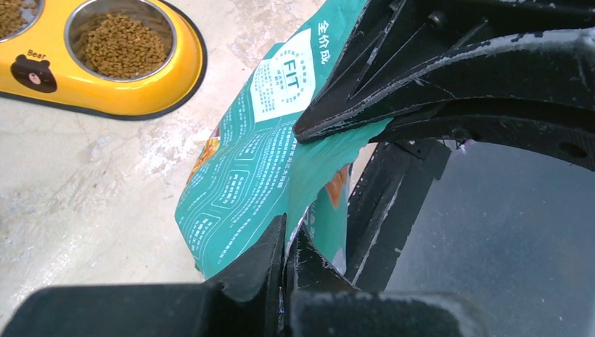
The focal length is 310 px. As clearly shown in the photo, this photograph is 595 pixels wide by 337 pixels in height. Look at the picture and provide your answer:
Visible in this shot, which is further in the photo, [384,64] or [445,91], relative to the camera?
[384,64]

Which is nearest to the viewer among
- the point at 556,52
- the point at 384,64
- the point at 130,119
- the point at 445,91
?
the point at 556,52

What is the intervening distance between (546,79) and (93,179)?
486mm

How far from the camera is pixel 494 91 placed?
8.9 centimetres

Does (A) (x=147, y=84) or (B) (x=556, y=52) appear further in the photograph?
(A) (x=147, y=84)

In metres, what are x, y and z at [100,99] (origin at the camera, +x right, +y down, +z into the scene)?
(-0.267, -0.093, 0.428)

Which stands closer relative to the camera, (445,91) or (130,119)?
(445,91)

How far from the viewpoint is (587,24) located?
0.212 ft

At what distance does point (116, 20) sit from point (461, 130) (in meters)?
0.520

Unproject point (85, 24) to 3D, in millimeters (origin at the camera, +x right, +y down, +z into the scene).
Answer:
(-297, -202, 444)

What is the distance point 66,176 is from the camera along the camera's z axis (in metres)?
0.417

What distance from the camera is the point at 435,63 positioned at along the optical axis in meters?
0.094

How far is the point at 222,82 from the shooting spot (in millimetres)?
499

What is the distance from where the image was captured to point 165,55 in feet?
1.563

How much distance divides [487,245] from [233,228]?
1.686ft

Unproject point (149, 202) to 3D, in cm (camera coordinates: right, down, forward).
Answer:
(-20.2, 4.7, 43.0)

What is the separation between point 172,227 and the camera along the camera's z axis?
1.405 ft

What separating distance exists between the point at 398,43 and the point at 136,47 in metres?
0.461

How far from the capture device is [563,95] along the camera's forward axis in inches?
2.95

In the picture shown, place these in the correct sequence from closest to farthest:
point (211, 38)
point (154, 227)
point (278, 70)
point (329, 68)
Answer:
point (329, 68) < point (278, 70) < point (154, 227) < point (211, 38)

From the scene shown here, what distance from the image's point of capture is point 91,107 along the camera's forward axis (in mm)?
439

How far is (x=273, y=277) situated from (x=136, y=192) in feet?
1.348

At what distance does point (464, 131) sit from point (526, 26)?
0.043m
